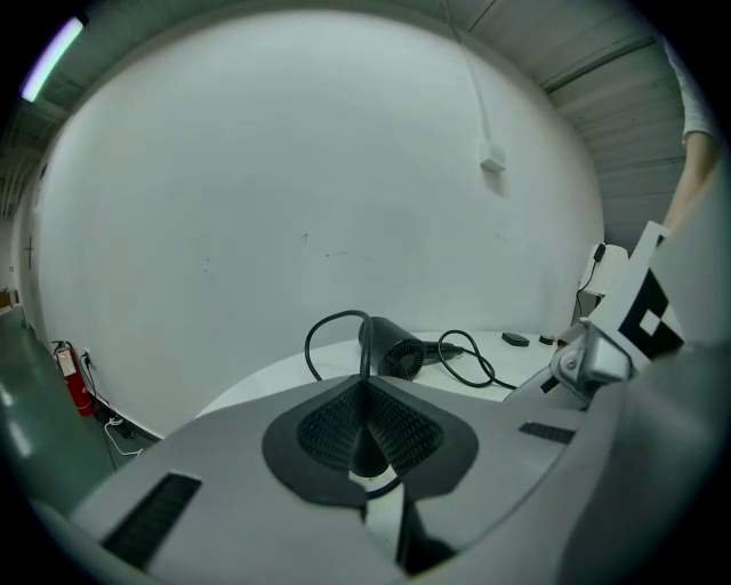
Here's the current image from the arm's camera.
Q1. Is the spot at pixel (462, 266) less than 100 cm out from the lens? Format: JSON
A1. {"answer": true}

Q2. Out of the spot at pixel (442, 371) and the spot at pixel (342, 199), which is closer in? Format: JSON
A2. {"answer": "spot at pixel (442, 371)"}

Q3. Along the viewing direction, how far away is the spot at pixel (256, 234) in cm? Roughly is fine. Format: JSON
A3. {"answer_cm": 34}

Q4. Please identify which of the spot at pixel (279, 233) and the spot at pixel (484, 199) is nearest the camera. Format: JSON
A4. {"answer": "spot at pixel (279, 233)"}

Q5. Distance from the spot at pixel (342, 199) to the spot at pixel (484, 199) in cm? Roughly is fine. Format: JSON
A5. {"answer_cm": 44}

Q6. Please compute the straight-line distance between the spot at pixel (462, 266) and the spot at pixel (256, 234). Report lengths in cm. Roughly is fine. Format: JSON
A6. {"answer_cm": 54}

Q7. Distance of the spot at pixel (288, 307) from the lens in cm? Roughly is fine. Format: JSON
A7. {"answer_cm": 38}

